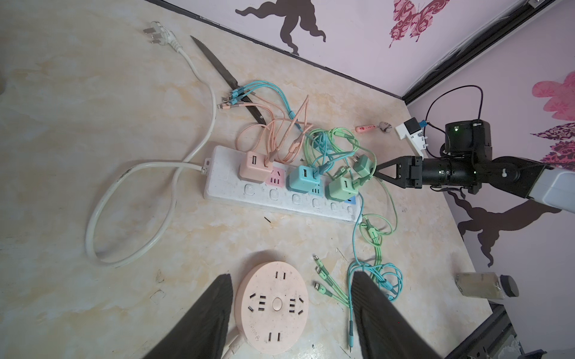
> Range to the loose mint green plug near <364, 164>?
roughly 0.364 m
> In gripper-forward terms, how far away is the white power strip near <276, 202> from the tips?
roughly 0.208 m
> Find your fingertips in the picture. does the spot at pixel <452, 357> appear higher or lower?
lower
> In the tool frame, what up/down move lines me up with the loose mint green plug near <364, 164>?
0.065 m down
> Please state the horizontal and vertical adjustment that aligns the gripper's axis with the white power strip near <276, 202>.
0.021 m left, 0.100 m down
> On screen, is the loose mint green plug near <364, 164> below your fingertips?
no
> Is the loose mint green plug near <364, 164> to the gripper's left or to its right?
right
